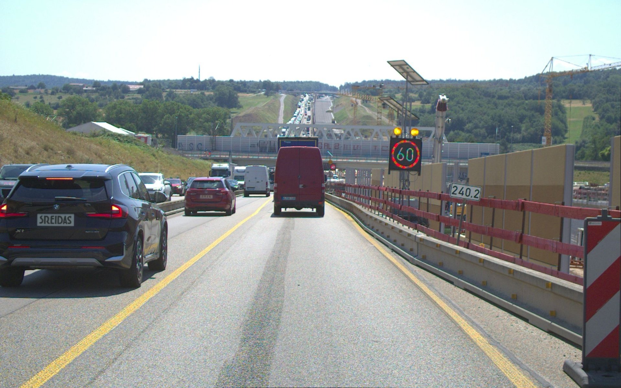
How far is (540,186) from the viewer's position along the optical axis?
38.7 meters

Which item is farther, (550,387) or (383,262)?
(383,262)

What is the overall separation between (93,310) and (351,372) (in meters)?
4.49

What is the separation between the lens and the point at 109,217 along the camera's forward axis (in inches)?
524

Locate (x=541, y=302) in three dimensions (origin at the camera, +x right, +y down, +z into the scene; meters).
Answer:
(2.43, 1.17, 11.56)

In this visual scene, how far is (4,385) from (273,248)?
1494cm

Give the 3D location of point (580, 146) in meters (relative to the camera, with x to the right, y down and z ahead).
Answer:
(8.20, -1.31, 33.43)

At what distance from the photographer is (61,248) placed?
13.1 meters

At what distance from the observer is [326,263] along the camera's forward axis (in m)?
19.2

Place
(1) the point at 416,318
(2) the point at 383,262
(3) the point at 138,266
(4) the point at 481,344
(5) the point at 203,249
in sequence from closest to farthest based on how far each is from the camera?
1. (4) the point at 481,344
2. (1) the point at 416,318
3. (3) the point at 138,266
4. (2) the point at 383,262
5. (5) the point at 203,249

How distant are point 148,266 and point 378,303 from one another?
3417 mm

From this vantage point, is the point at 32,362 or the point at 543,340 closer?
the point at 32,362

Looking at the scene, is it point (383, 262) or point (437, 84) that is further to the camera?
point (437, 84)

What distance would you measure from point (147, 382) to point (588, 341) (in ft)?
13.0

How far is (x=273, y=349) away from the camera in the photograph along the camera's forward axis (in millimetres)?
9763

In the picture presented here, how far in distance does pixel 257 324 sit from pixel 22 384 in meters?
3.67

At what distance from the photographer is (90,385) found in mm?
7909

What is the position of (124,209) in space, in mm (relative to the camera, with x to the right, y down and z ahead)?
(-2230, 228, 13429)

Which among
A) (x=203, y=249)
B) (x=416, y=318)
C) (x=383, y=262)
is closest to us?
(x=416, y=318)

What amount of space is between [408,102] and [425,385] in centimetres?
4011

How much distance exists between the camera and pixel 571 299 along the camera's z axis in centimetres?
1040

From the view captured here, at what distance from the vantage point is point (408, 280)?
16.2m

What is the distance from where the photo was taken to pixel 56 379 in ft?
26.8
